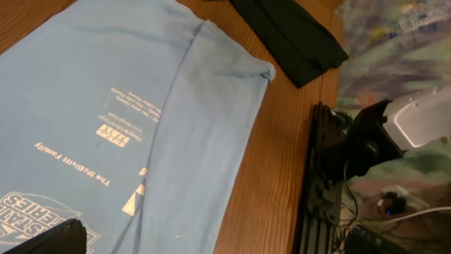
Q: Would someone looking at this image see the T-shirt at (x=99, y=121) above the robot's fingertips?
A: Yes.
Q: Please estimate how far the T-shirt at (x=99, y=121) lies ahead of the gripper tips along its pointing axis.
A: Looks like 275 millimetres.
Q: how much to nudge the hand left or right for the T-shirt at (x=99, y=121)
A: Just about 161 millimetres left.
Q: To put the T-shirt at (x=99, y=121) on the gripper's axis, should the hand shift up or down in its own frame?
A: The gripper should go down.
